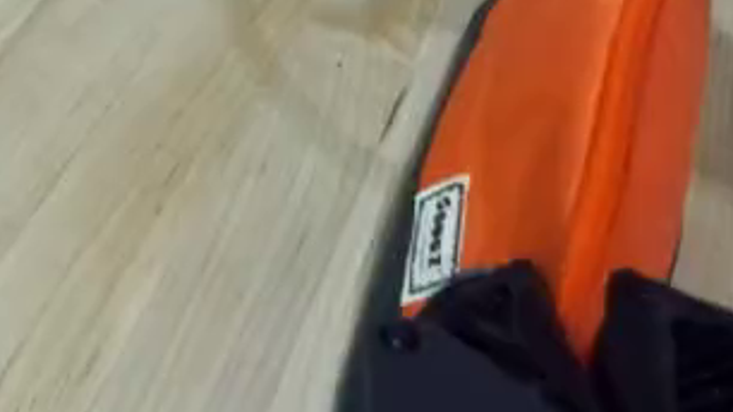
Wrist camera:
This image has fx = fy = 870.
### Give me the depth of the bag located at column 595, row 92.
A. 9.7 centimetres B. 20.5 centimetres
B. 20.5 centimetres

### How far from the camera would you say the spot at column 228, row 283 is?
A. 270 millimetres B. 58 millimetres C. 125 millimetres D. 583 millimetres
A. 270 millimetres

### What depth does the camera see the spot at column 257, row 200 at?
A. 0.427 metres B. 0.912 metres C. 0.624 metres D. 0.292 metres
D. 0.292 metres

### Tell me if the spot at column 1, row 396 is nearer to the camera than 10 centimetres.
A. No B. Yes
A. No

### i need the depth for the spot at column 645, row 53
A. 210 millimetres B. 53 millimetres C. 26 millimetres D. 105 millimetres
A. 210 millimetres

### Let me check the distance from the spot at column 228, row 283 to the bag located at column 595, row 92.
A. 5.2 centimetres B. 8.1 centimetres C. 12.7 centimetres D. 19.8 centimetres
C. 12.7 centimetres

